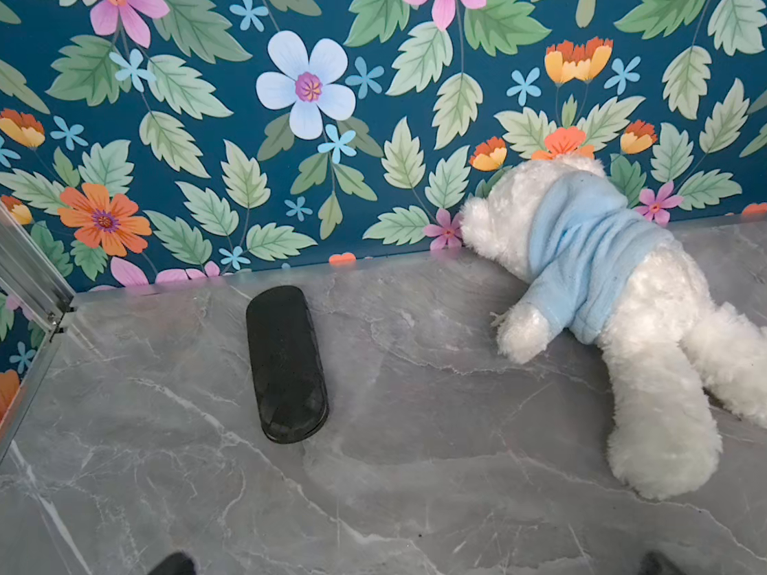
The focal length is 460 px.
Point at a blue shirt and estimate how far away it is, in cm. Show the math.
Position in the image: (593, 238)
Edge pixels: (537, 307), (626, 201)
Size in pixels = √((626 - 537)² + (307 - 201)²) = 138 px
Real size ≈ 11.2 cm
Depth = focal length × real size / size in pixels = 460 × 11.2 / 138 = 37.3 cm
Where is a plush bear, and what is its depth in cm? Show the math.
Position in the image: (616, 282)
Edge pixels: (491, 189), (713, 417)
Size in pixels = √((713 - 491)² + (417 - 189)²) = 318 px
Real size ≈ 25.3 cm
Depth = focal length × real size / size in pixels = 460 × 25.3 / 318 = 36.6 cm
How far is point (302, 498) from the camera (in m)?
0.366
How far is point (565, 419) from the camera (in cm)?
39.3
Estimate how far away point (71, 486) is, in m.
0.387
